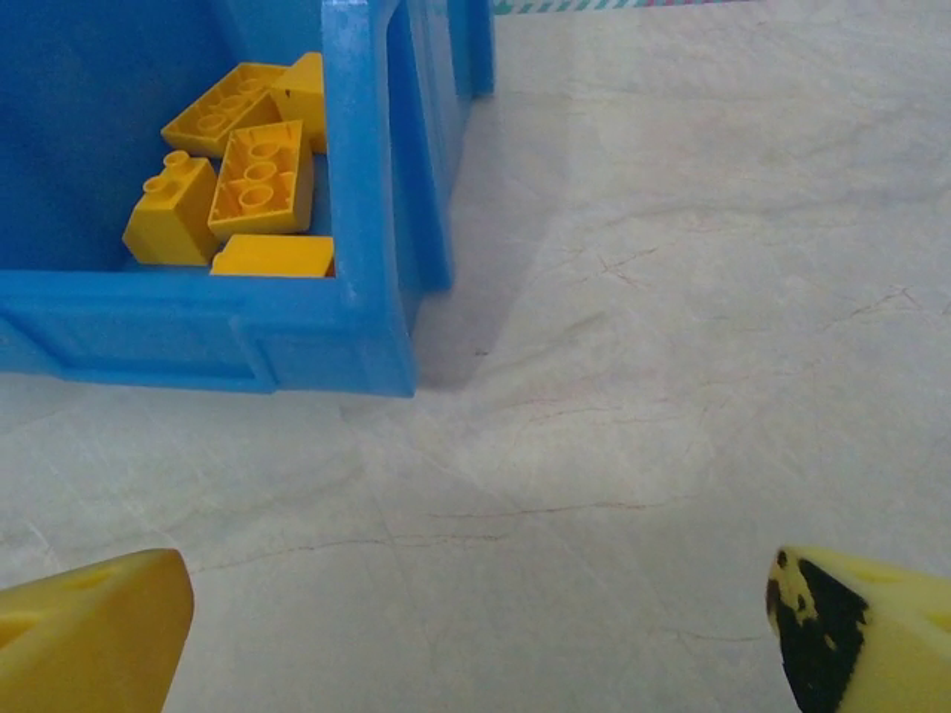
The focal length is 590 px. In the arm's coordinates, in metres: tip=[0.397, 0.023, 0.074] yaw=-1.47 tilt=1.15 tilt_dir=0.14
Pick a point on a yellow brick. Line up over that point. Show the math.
Yellow brick: at (167, 230)
Going straight down, the gripper lands at: (497, 666)
Offset right in the picture ≈ -0.120 m
Offset up in the picture ≈ 0.145 m
Picture right, in the arm's axes = (cos(yaw), sin(yaw)) = (cos(-1.47), sin(-1.47)) = (0.101, -0.995)
Picture up, in the arm's axes = (-sin(yaw), cos(yaw)) = (0.995, 0.101)
Move = offset right × picture right + offset up × picture up = -0.120 × (0.101, -0.995) + 0.145 × (0.995, 0.101) = (0.132, 0.134) m
Target = tip + move = (0.397, 0.023) + (0.132, 0.134) = (0.529, 0.157) m
Distance to move = √(0.132² + 0.134²) = 0.188 m
Lined up to begin with (within 0.02 m)? 0.188 ≥ 0.02, so no
